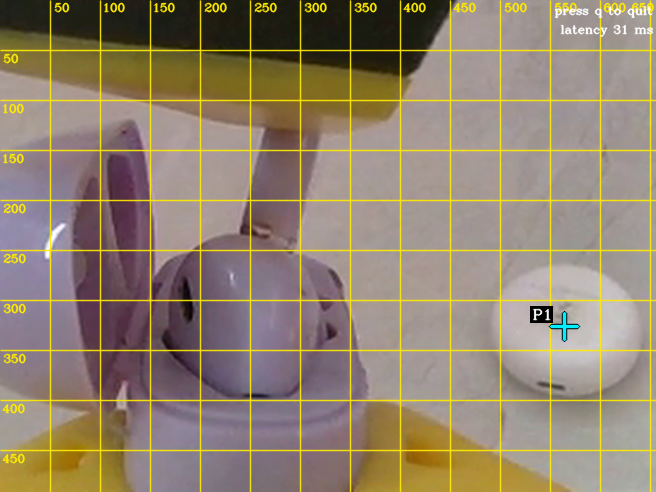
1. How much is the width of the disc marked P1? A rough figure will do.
about 5 centimeters
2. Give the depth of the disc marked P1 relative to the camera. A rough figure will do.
about 31 centimeters
